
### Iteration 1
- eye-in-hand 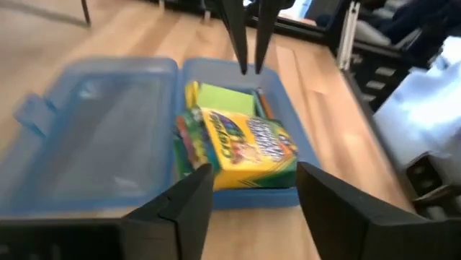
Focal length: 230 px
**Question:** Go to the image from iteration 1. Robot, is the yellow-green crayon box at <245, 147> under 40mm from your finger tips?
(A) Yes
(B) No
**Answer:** (B)


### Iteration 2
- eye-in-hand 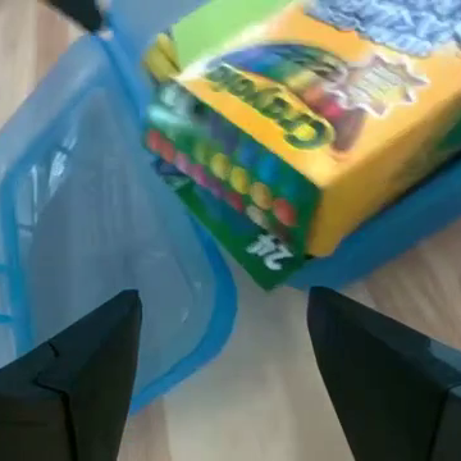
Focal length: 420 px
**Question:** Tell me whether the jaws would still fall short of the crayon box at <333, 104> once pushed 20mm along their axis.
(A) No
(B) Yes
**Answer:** (A)


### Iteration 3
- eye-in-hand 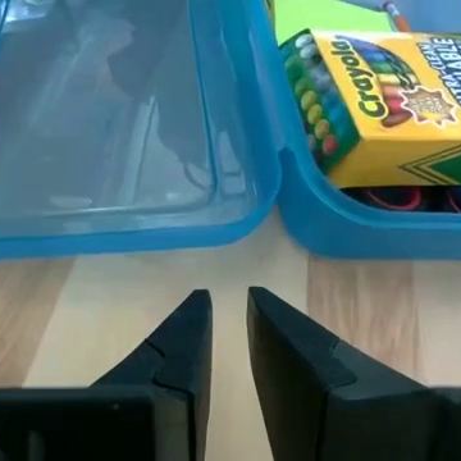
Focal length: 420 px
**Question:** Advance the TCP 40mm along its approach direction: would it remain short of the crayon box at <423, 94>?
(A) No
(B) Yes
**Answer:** (B)

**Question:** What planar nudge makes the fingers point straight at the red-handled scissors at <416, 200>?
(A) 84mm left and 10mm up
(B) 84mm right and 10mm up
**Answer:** (B)

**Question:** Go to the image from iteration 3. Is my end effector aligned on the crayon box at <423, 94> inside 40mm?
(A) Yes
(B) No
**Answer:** (B)

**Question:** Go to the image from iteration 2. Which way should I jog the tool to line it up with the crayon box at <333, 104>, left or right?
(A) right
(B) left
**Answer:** (A)

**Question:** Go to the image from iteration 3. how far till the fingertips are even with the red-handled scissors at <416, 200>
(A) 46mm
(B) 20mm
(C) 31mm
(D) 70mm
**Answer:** (D)

